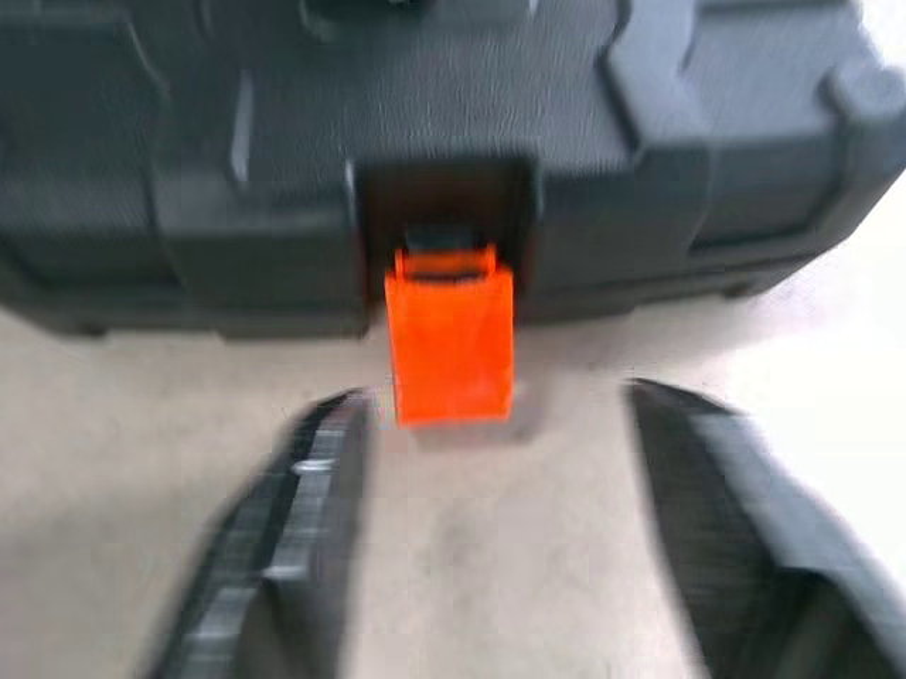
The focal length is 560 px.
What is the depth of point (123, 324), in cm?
14.4
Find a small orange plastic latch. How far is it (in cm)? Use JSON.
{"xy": [448, 297], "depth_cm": 12.5}
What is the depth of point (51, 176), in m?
0.109
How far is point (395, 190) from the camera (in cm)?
11.6
